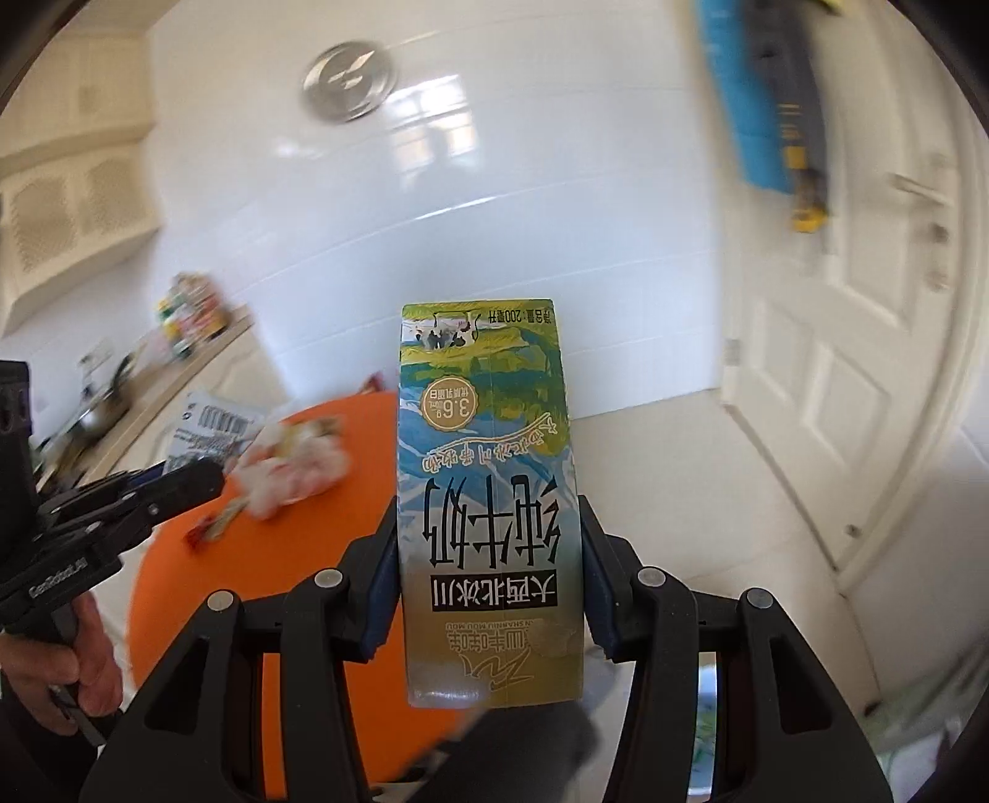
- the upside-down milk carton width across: 4.5 cm
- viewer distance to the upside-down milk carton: 9.5 cm
